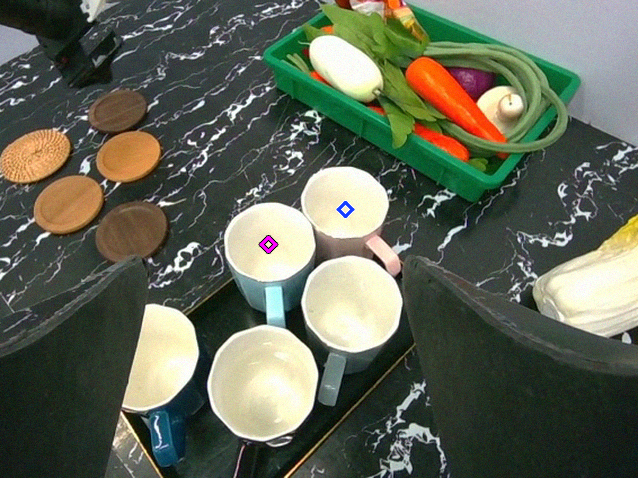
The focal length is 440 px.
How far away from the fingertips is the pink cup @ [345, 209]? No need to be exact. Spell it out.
Three hundred four millimetres

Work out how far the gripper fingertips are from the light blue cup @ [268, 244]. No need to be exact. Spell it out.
Two hundred seventy-eight millimetres

